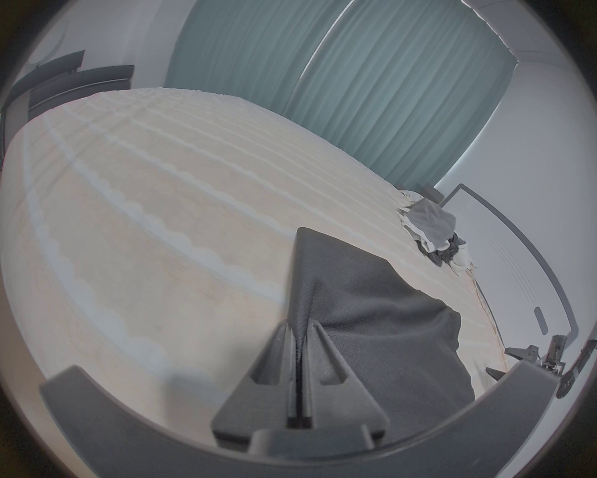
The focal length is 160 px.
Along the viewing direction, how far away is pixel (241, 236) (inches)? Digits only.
5.6

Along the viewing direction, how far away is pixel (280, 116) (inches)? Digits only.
37.8

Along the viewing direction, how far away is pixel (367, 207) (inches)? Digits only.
15.2

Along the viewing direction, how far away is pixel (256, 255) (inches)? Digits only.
5.4

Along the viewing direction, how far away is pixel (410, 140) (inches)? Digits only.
46.7

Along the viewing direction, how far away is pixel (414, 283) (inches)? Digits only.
9.8

